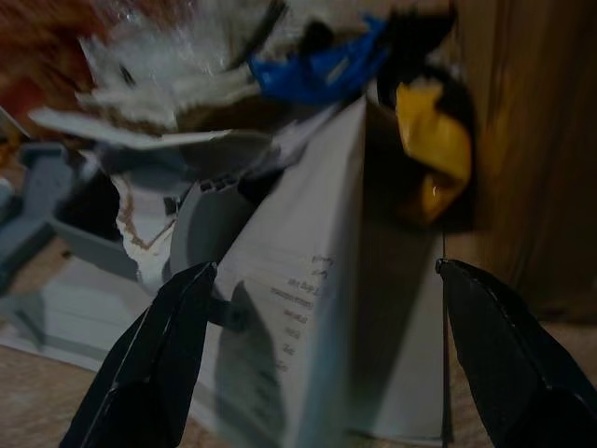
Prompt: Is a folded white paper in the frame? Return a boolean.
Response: true

